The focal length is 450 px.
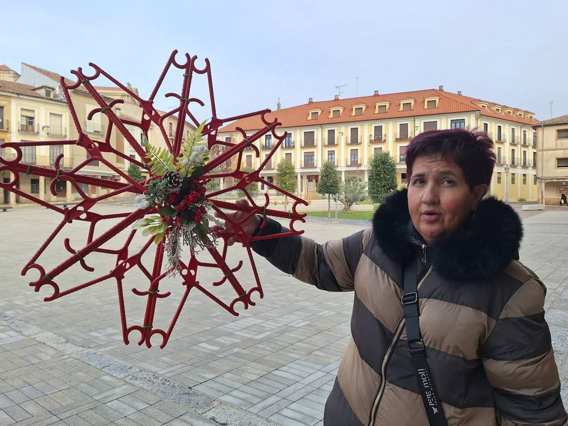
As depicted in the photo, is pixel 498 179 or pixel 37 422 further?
pixel 498 179

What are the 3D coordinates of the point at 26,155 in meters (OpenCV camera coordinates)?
(-15.82, -3.55, 27.18)

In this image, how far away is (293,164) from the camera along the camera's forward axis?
53.6 metres

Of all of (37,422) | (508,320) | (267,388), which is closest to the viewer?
(508,320)

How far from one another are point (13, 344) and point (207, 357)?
7.42 ft

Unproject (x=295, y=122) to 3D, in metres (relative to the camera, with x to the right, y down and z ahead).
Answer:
(1.45, -11.22, 55.33)

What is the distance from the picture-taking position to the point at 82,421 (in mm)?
3344

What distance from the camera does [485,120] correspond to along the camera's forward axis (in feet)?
161

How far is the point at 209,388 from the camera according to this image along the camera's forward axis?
13.0ft

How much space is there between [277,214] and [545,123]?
45346 mm

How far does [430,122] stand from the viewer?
48.6 m

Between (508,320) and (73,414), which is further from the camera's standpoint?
(73,414)

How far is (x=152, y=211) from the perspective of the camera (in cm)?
165

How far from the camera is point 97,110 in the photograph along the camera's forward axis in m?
1.76

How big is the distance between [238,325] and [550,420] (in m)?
4.71

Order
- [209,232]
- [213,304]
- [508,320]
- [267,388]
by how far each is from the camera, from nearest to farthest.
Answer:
[508,320] → [209,232] → [267,388] → [213,304]

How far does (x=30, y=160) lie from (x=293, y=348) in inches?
1148

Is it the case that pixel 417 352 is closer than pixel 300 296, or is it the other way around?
pixel 417 352

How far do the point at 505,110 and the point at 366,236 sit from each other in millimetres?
60955

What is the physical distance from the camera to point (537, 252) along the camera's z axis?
1171 cm

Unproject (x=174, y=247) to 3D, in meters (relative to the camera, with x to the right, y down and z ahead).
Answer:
(-0.41, 0.13, 1.68)

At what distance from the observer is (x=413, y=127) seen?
49.2m

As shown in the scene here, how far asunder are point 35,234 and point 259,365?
49.3 ft
